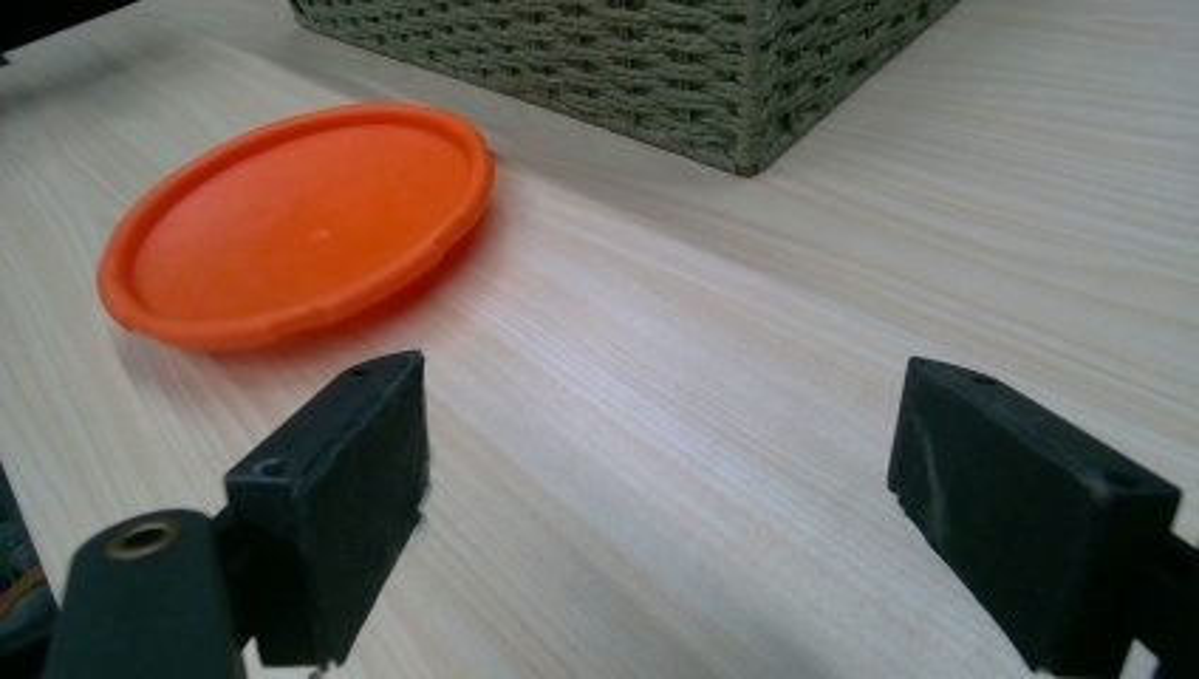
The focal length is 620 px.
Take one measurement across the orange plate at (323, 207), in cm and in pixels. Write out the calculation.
Real size ≈ 14.4 cm
Edges: (104, 295), (489, 155)
Apparent size = √((489 - 104)² + (295 - 155)²) = 410 px
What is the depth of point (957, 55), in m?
0.277
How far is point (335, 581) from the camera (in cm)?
6.7
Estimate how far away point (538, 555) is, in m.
0.151
